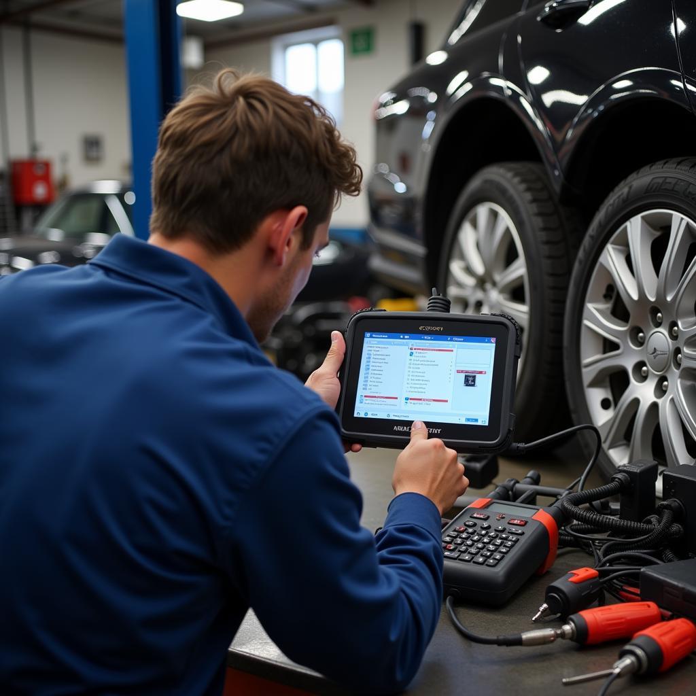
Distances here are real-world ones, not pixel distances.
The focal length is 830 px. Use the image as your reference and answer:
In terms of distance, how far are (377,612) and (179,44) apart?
279 cm

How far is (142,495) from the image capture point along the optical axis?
2.75ft

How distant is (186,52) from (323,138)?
13026mm

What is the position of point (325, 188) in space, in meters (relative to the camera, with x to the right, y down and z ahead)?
(-0.03, -0.21, 1.09)

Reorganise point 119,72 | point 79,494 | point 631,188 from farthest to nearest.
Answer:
point 119,72 → point 631,188 → point 79,494

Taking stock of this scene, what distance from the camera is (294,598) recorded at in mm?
891

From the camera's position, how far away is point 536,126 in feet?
6.74

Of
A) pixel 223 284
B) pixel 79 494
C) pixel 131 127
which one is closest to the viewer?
pixel 79 494

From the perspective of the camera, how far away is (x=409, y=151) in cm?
289

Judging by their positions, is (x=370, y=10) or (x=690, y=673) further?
(x=370, y=10)

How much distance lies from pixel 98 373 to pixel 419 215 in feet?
6.85

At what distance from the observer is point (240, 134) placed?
1011 mm

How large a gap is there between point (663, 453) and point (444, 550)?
0.79 meters

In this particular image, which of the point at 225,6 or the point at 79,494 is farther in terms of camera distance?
the point at 225,6

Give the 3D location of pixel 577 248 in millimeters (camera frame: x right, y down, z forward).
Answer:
(595, -258, 2146)

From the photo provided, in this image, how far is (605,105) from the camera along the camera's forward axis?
1806 mm

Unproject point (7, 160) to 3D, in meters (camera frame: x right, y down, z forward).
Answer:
(-5.43, -2.99, 13.18)

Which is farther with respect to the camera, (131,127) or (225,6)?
(225,6)

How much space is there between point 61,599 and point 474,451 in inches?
30.8

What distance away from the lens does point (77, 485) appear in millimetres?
850

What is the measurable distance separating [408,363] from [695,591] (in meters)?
0.62

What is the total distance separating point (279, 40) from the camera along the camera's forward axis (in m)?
13.4

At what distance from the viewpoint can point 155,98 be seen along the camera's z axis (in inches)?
127
